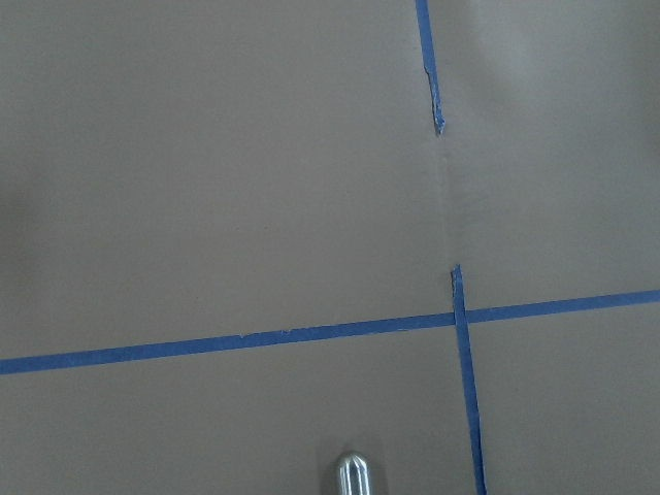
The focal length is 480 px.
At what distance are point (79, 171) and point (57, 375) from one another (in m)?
0.14

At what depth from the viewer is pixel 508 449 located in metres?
0.36

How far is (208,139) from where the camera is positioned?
0.36 meters

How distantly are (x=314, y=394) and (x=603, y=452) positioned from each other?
23.4 centimetres

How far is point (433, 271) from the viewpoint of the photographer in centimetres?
37.2

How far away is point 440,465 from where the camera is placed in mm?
355

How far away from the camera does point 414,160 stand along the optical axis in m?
0.38

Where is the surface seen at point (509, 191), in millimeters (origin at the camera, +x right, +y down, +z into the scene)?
(146, -48, 390)

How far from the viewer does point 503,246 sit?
0.38 metres

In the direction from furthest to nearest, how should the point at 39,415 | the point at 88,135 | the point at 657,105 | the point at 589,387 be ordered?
the point at 657,105, the point at 589,387, the point at 88,135, the point at 39,415

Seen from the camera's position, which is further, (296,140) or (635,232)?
(635,232)

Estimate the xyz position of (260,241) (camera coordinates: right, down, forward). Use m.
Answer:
(-0.052, -0.006, 0.356)

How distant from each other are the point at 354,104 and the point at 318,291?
15.0 cm

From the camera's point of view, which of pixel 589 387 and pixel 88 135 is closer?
pixel 88 135

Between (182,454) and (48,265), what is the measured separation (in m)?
0.16

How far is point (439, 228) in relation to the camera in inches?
14.86

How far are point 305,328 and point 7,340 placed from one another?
0.663ft

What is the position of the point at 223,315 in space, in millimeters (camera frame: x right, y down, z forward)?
(-77, 47, 346)

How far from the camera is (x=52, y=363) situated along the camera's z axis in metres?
0.33

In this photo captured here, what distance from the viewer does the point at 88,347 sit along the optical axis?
1.082 feet

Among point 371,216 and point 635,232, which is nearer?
point 371,216

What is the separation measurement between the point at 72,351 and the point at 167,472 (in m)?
0.11

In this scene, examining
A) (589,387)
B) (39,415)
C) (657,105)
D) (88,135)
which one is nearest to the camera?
(39,415)
